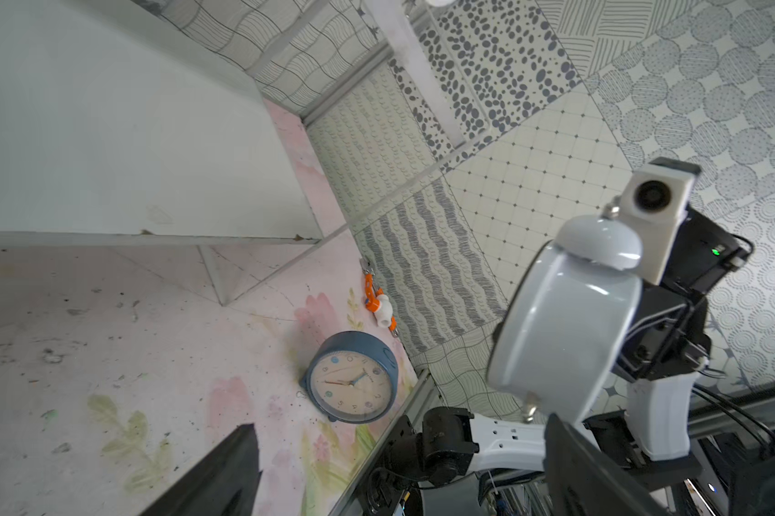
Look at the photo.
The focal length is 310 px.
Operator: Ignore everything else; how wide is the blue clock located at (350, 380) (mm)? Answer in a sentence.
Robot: The true width of the blue clock located at (350, 380) is 125 millimetres.
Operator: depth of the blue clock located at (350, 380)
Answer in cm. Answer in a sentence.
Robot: The blue clock located at (350, 380) sits 42.2 centimetres from the camera.
